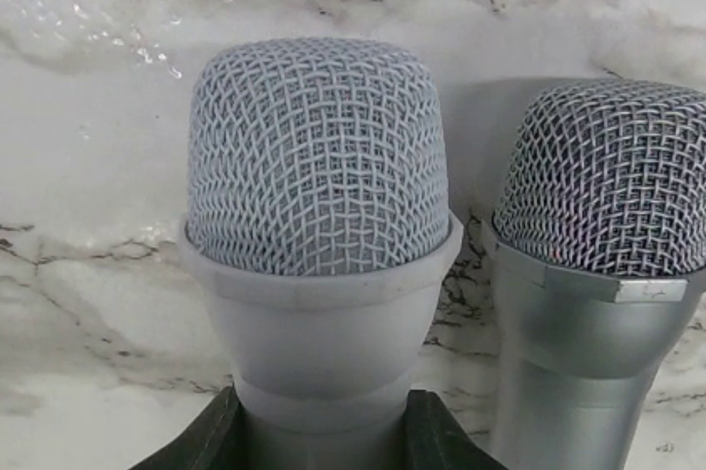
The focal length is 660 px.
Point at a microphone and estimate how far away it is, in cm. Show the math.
Location: (603, 241)
Opposite edges: (486, 247), (687, 322)
Size in pixels = sqrt((687 - 486)**2 + (322 - 247)**2) = 215 px
True size ~ 4.3 cm
Depth = focal length * true size / size in pixels = 660 * 4.3 / 215 = 13.2 cm
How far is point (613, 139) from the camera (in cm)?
11.6
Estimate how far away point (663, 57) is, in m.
0.150
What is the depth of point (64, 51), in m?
0.139
